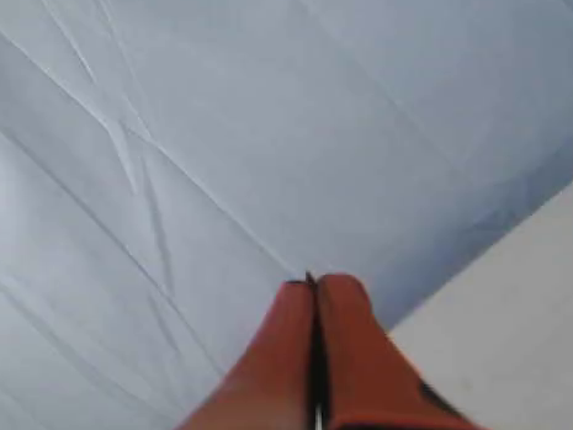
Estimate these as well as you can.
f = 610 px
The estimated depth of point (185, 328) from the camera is 602 mm.
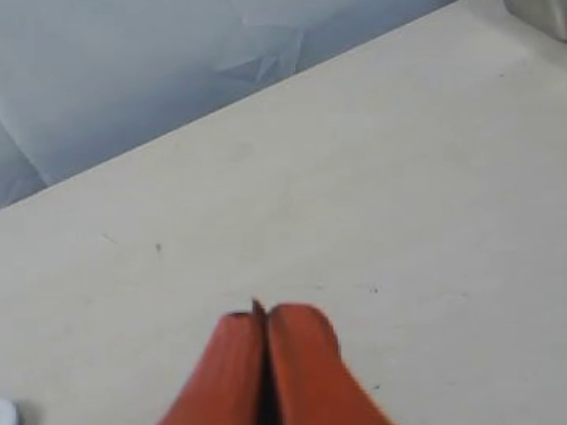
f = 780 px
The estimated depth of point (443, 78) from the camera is 563 mm.
